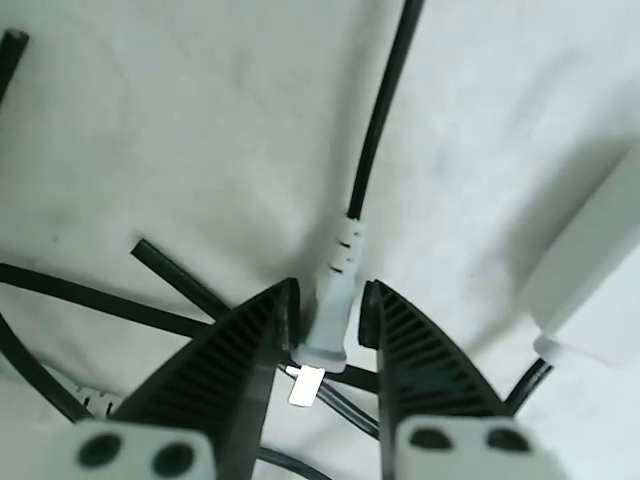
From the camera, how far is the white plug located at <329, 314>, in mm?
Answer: approximately 125 mm
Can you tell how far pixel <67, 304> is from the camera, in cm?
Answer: approximately 13.8 cm
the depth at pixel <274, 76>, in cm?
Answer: approximately 10.7 cm
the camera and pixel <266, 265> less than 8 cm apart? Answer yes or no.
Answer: no
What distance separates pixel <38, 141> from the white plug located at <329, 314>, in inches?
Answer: approximately 3.5 in
